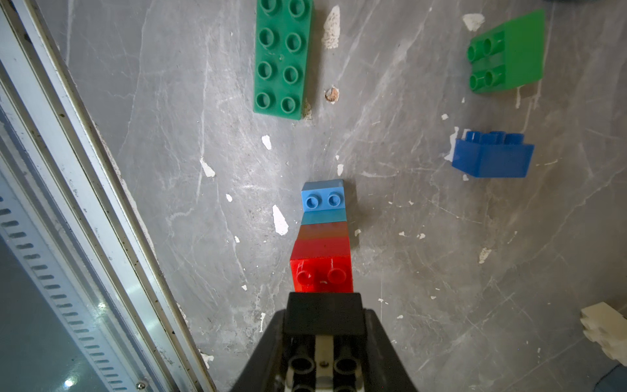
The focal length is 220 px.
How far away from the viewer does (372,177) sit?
0.178m

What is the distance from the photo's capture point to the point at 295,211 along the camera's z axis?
0.623 ft

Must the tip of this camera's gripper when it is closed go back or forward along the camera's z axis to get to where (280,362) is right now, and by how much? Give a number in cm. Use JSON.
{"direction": "back", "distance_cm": 2.0}

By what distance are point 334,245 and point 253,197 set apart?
98 mm

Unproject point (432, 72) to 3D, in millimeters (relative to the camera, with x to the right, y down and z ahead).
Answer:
(77, -80, 152)

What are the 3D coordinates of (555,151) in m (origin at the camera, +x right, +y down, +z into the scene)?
(0.176, -0.032, 0.165)

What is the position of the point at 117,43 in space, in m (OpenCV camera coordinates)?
(-0.143, -0.100, 0.155)

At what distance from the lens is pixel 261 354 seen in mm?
69

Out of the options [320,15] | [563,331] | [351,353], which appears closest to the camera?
[351,353]

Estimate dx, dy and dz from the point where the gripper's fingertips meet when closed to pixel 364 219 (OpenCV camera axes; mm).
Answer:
(37, -33, 94)

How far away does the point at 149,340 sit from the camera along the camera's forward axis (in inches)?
9.62

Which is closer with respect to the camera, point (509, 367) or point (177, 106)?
point (177, 106)

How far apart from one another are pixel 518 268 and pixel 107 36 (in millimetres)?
368

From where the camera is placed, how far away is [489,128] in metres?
0.162

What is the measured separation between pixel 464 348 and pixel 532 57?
0.818 feet

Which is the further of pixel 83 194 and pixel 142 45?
pixel 83 194

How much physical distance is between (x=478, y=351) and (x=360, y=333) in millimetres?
243

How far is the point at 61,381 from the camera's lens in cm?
26.6

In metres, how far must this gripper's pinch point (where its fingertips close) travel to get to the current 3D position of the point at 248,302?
0.157

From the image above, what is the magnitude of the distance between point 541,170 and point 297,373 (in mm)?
216

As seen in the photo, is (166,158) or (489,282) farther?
(489,282)

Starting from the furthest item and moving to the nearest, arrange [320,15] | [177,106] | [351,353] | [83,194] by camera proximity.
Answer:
[83,194] > [177,106] > [320,15] > [351,353]

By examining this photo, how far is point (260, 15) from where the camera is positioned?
0.415 feet

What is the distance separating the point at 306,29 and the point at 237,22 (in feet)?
0.176

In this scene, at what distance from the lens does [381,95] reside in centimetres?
15.8

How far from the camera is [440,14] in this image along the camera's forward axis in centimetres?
14.1

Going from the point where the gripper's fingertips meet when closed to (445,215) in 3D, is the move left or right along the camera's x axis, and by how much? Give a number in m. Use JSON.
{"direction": "right", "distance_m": 0.104}
